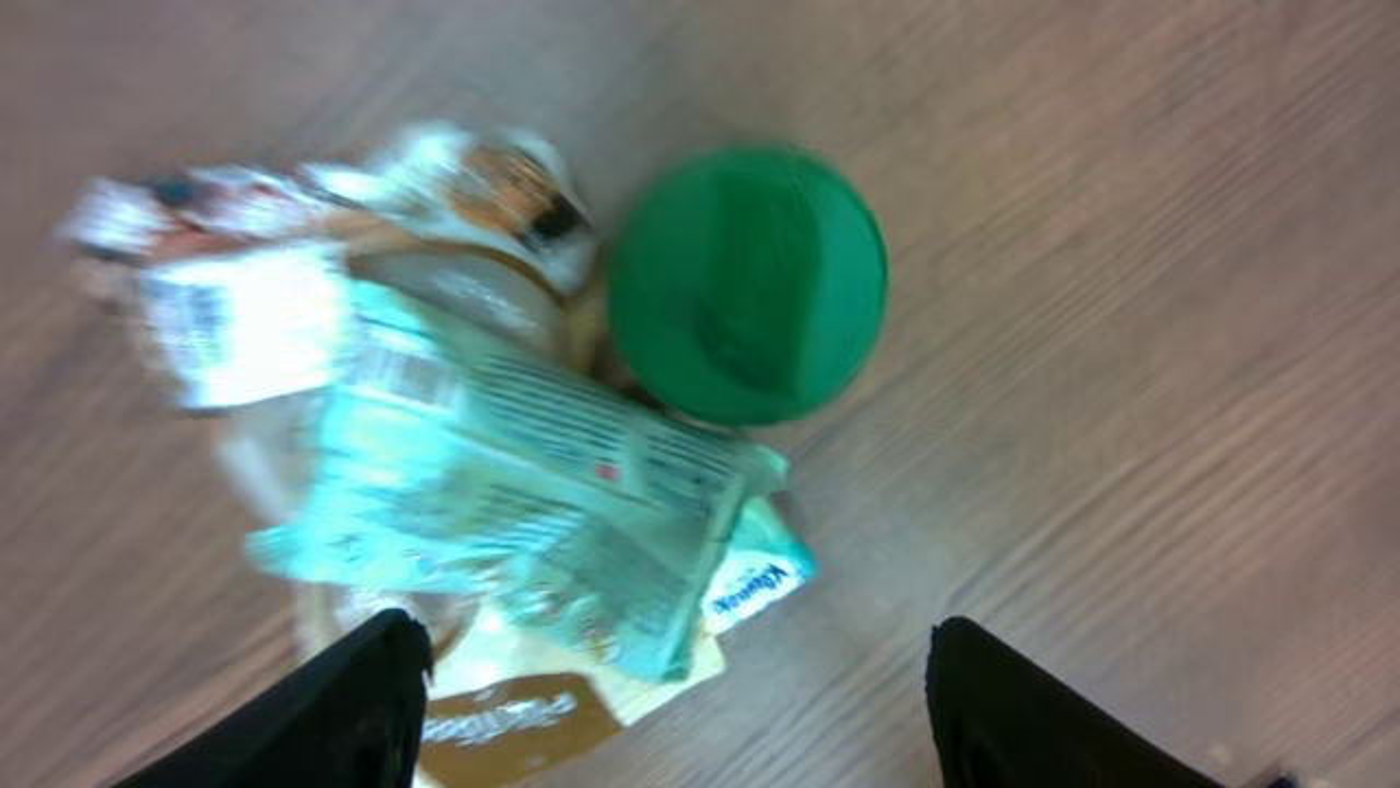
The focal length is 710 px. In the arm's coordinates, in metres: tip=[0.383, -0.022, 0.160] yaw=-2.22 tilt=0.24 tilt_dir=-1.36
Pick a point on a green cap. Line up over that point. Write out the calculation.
Green cap: at (747, 270)
Where the gripper would land: (640, 441)
Gap right in the picture ≈ 0.024 m
Gap up in the picture ≈ 0.045 m
Picture right, in the arm's axes = (cos(yaw), sin(yaw)) = (cos(-2.22), sin(-2.22)) = (-0.605, -0.797)
Picture up, in the arm's axes = (-sin(yaw), cos(yaw)) = (0.797, -0.605)
Move = gap right × picture right + gap up × picture up = 0.024 × (-0.605, -0.797) + 0.045 × (0.797, -0.605) = (0.021, -0.046) m
New position = tip + move = (0.383, -0.022) + (0.021, -0.046) = (0.404, -0.068) m
Length of the move = √(0.021² + (-0.046)²) = 0.051 m
Lined up to begin with (within 0.02 m)? 0.051 ≥ 0.02, so no
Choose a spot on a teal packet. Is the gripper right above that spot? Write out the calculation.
Teal packet: at (517, 491)
Where the gripper would land: (640, 441)
Gap right in the picture ≈ -0.032 m
Gap up in the picture ≈ -0.014 m
Picture right, in the arm's axes = (cos(yaw), sin(yaw)) = (cos(-2.22), sin(-2.22)) = (-0.605, -0.797)
Picture up, in the arm's axes = (-sin(yaw), cos(yaw)) = (0.797, -0.605)
Move = gap right × picture right + gap up × picture up = -0.032 × (-0.605, -0.797) + (-0.014) × (0.797, -0.605) = (0.008, 0.034) m
New position = tip + move = (0.383, -0.022) + (0.008, 0.034) = (0.391, 0.012) m
Length of the move = √(0.008² + 0.034²) = 0.035 m
Lined up (within 0.02 m)? 0.035 ≥ 0.02, so no
